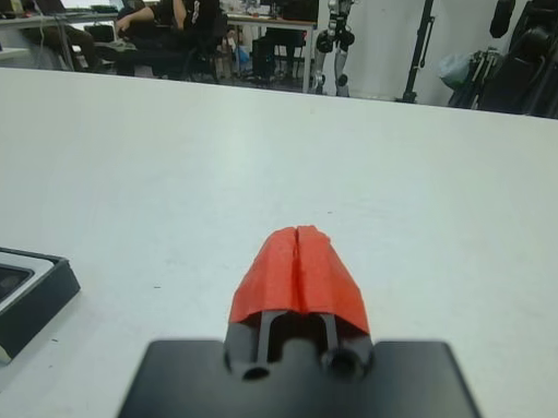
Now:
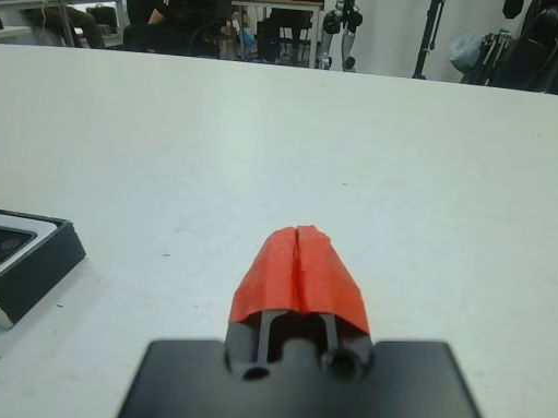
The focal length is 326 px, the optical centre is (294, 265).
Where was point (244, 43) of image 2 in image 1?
[239, 60]
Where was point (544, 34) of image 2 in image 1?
[529, 53]
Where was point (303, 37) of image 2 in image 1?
[297, 55]
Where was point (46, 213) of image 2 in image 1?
[43, 250]
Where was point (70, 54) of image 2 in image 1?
[68, 78]
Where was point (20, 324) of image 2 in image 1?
[17, 359]
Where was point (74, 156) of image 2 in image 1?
[71, 186]
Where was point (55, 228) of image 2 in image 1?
[52, 266]
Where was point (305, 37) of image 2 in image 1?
[299, 55]
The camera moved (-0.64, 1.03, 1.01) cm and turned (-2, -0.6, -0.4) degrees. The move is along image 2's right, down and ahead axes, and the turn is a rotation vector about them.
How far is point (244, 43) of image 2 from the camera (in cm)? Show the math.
In image 1: (239, 60)
Lens distortion: small
Without the rotation = (239, 60) rotated by (2, 0.6, 0.4) degrees = (243, 44)
Parallax in x = 243 - 244 = -1 px, too small to triangulate
Depth by eye ~ 351.3 cm
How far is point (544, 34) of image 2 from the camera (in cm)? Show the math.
In image 1: (529, 53)
Lens distortion: too large to triangulate
Depth by eye ~ 165.6 cm
